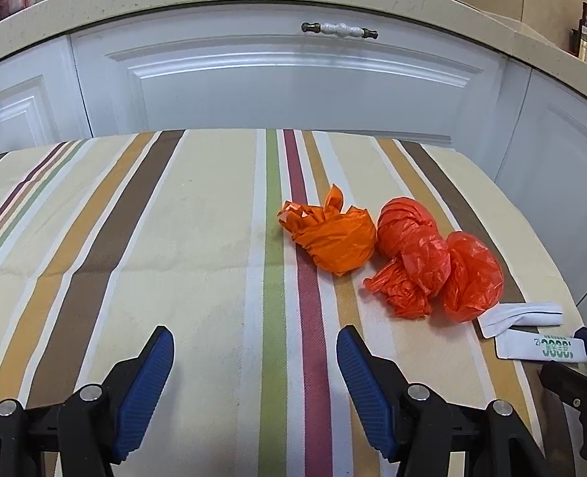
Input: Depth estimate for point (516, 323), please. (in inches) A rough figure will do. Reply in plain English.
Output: Point (516, 323) sits 6 inches from the camera.
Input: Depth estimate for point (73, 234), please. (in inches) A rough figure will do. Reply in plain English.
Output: Point (73, 234) sits 8 inches from the camera.
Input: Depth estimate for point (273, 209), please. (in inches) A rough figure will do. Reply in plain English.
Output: Point (273, 209) sits 9 inches from the camera.
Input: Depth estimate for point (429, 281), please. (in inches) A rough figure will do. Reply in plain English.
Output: Point (429, 281) sits 6 inches from the camera.
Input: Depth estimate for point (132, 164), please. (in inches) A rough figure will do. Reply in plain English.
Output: Point (132, 164) sits 11 inches from the camera.
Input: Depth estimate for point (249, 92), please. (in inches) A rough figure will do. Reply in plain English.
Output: Point (249, 92) sits 17 inches from the camera.
